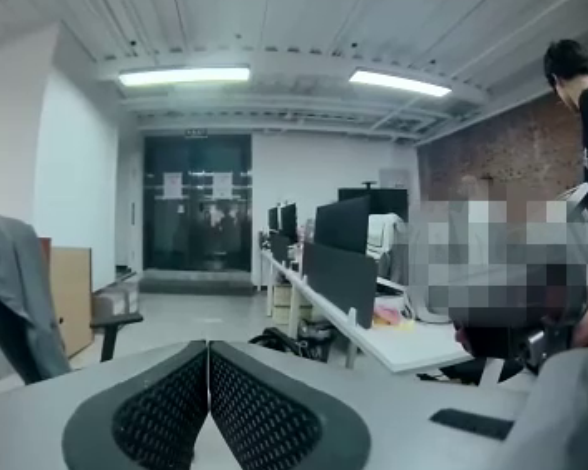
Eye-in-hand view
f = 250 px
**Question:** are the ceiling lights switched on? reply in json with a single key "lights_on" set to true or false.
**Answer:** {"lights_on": true}

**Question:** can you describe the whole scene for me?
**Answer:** it's an office with a row of white desks and dark monitors running toward a dark glass door at the back. there's a brick wall on the right, bright strip lights on the ceiling, and someone with dark hair at the right edge near a pixelated patch. a gripper with two black textured fingers is in the foreground.

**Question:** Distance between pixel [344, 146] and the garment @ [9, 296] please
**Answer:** 4.90 meters.

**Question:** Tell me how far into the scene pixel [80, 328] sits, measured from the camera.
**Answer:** 1.55 meters.

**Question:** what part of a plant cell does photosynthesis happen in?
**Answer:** the chloroplasts

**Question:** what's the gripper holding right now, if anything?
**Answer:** it doesn't look like it's holding anything.

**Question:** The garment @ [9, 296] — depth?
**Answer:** 0.35 meters.

